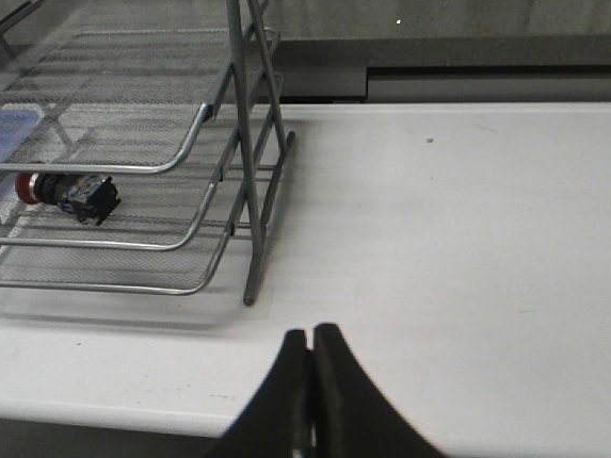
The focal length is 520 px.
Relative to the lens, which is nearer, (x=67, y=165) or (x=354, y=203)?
(x=67, y=165)

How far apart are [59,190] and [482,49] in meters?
0.515

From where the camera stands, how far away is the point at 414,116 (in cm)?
69.8

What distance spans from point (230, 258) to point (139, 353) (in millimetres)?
128

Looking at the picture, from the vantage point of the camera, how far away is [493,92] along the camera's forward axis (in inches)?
27.60

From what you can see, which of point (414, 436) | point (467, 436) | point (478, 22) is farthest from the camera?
point (478, 22)

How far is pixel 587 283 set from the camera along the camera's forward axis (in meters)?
0.474

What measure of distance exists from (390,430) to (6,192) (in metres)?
0.568

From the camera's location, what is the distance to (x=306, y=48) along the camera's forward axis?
2.252 feet

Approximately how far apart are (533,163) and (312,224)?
0.268 meters

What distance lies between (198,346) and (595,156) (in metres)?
0.490

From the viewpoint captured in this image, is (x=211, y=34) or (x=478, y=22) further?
(x=478, y=22)

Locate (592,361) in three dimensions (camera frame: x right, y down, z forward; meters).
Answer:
(0.226, 0.104, 0.417)

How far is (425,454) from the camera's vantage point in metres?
0.067

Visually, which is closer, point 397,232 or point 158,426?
point 158,426

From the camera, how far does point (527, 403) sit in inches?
15.61

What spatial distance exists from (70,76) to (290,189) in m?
0.252

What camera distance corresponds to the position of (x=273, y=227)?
563 mm

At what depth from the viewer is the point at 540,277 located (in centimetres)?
48.3

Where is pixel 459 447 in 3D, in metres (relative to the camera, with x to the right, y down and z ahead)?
(0.109, 0.156, 0.378)

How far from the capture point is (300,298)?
487 millimetres

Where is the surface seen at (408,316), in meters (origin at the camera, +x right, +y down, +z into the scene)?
(0.091, 0.077, 0.462)

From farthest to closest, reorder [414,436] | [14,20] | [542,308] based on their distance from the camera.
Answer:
[14,20], [542,308], [414,436]
